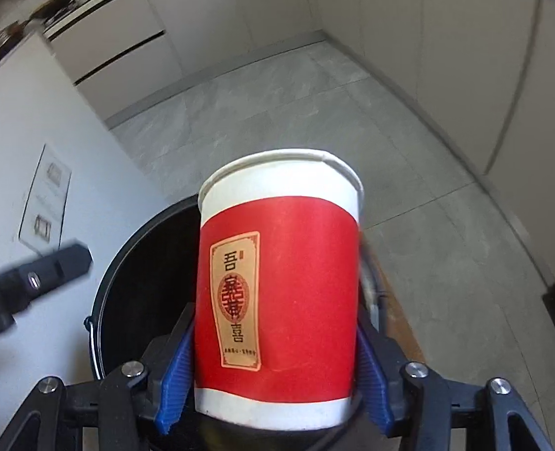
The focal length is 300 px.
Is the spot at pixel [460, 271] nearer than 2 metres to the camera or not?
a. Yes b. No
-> a
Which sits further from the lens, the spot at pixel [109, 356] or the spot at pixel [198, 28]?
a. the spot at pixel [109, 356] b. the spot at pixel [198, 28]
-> b
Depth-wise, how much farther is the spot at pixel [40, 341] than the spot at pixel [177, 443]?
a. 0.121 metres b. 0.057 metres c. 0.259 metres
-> b
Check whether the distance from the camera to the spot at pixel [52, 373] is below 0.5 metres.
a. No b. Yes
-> b
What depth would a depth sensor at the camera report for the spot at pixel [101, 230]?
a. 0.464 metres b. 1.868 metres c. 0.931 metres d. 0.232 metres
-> a
